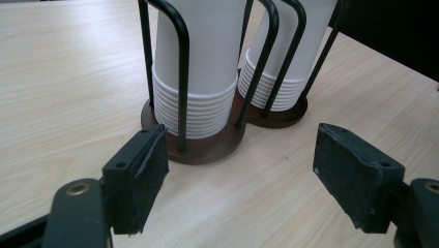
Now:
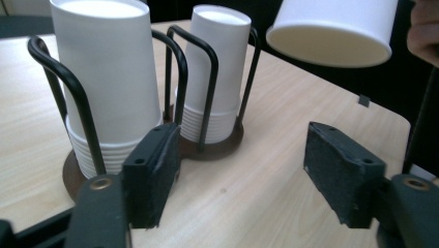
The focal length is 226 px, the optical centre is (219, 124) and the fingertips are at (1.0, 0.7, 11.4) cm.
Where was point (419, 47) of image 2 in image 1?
out of view
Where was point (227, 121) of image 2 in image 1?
[298, 89]
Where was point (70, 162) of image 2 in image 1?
[147, 111]
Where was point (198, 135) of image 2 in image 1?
[265, 101]
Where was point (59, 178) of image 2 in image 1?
[137, 124]
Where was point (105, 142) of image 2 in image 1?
[190, 92]
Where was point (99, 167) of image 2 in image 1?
[182, 118]
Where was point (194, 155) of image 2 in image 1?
[257, 120]
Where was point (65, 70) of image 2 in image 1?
[174, 11]
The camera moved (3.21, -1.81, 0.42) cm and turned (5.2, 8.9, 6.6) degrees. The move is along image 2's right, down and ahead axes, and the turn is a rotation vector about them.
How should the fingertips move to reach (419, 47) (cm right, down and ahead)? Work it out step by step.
In image 1: out of view, so can't triangulate
Depth by eye ~ 18.4 cm
Right of the camera ~ 16.5 cm
Down from the camera ~ -6.4 cm
Offset = (right, down, depth) - fingertips = (16.5, -6.4, 18.4) - (1.0, 0.7, 11.4) = (15.5, -7.1, 7.0) cm
Between the fingers? no
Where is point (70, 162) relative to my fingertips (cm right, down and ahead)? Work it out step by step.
In image 1: (147, 111)
Lens distortion: small
Corrected for the turn = (147, 111) rotated by (-5.2, -8.9, -6.6) degrees = (106, 142)
Disparity in x = 106 - 70 = 36 px
Pixels from centre = 106 - 219 = -113 px
Depth = (focal length * move right - pixels from centre * move ahead) / disparity = (226 * 3.21 - (-113) * 0.42) / 36 = (725.46 - (-47.46)) / 36 = 772.92 / 36 = 21.5 cm
Right of the camera ~ -14.4 cm
Down from the camera ~ 3.7 cm
Offset = (right, down, depth) - fingertips = (-14.4, 3.7, 21.5) - (1.0, 0.7, 11.4) = (-15.4, 3.0, 10.1) cm
Between the fingers? no
